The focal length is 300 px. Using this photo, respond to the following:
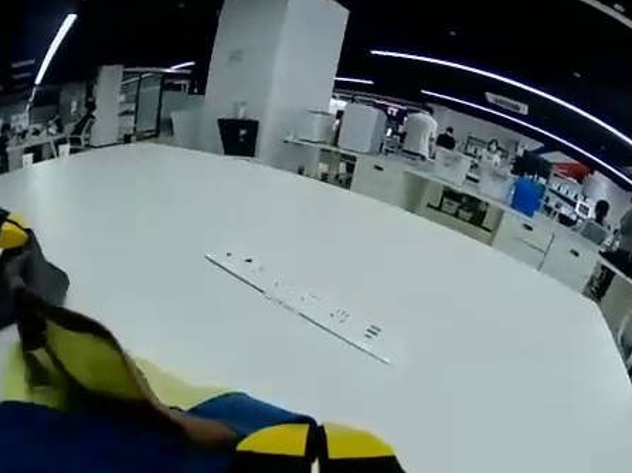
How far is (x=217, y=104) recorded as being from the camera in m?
2.909

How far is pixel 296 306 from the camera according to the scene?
0.339 meters

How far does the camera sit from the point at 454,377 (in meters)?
0.266

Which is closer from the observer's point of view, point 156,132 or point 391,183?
point 391,183

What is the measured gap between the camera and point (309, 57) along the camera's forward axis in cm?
275.8

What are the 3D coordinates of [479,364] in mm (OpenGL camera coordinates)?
(195, -143, -289)

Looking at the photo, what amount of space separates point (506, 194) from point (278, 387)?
2.226m

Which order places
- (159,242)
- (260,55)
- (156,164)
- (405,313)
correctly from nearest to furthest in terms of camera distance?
(405,313)
(159,242)
(156,164)
(260,55)

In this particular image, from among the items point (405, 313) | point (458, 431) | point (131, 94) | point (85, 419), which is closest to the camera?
point (85, 419)

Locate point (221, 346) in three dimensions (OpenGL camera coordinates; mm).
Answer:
(-91, -103, -261)

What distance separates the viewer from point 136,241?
427 mm

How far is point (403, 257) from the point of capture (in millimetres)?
533

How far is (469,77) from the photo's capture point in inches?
183.46

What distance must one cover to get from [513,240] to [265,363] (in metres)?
2.042

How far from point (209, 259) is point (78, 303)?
196 millimetres

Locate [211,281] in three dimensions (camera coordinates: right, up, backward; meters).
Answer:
(-0.133, -0.055, -0.362)

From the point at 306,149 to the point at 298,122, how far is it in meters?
0.524

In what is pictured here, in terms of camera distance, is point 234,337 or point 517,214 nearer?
point 234,337

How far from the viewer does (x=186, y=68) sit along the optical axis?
533.4cm

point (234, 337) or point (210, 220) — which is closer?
point (234, 337)

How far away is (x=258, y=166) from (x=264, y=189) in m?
0.342

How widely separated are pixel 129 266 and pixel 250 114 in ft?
8.843

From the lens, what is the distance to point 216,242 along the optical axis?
1.515 feet
